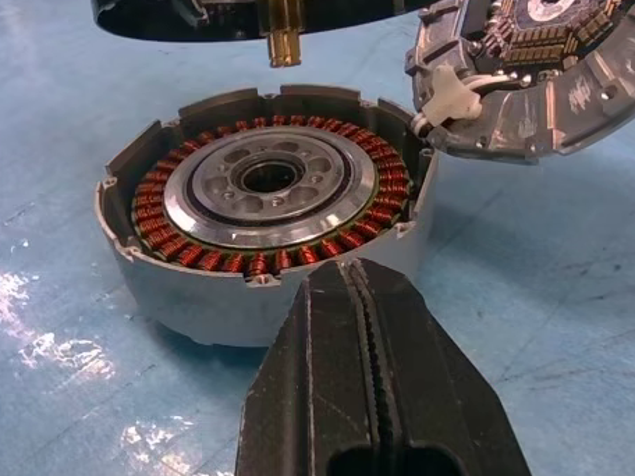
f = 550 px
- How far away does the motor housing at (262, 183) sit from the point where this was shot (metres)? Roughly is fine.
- 0.17 metres.
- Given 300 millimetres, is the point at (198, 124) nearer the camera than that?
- Yes.
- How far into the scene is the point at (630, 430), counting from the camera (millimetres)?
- 125 millimetres.
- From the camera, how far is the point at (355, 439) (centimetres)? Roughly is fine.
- 6 centimetres.
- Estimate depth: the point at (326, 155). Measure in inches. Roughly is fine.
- 6 inches.
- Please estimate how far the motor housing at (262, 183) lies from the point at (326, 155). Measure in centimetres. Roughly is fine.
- 2 centimetres.
